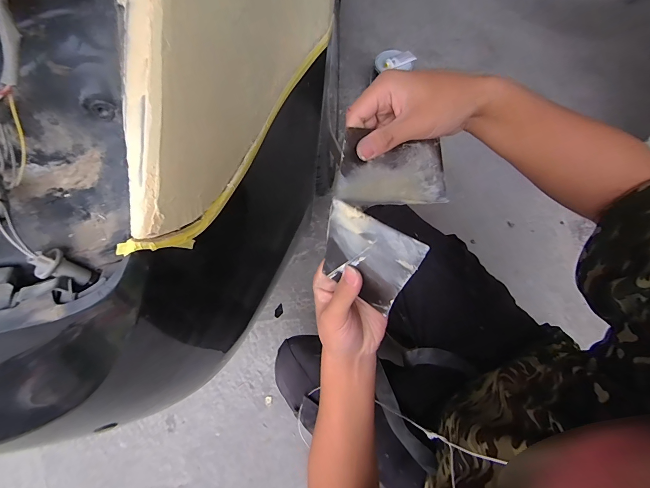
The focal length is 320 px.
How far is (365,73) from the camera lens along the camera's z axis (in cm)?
138.7

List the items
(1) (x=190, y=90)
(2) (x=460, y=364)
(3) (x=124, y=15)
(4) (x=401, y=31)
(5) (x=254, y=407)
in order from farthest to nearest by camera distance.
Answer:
(4) (x=401, y=31)
(5) (x=254, y=407)
(2) (x=460, y=364)
(1) (x=190, y=90)
(3) (x=124, y=15)

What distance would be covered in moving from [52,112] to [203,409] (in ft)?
2.671

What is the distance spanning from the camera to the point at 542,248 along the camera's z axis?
3.462 ft

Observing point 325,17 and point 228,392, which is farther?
point 228,392

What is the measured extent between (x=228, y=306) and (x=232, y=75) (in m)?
0.351

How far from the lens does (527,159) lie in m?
0.352

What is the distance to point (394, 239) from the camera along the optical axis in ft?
0.741

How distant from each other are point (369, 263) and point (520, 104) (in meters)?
0.211

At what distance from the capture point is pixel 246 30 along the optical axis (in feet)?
1.156

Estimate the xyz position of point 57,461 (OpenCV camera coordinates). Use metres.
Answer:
(-0.678, 0.551, 0.818)

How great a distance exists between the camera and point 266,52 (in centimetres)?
40.1

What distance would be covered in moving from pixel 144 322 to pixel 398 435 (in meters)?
0.432

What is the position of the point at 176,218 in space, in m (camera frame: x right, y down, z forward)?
(-0.139, -0.023, 0.301)

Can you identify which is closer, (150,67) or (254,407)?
(150,67)

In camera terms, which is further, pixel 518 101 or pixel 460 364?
pixel 460 364

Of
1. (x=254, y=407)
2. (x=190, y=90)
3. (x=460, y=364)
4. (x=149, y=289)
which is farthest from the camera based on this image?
(x=254, y=407)

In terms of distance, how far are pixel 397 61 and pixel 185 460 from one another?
140.0 cm

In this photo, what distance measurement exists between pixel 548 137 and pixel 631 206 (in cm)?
10.3

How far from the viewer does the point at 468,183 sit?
1.152 meters

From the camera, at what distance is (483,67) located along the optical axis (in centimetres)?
133.5

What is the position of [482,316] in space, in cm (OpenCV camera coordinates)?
(26.4, 12.1, 53.8)

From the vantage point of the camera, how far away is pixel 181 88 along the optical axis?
10.92 inches
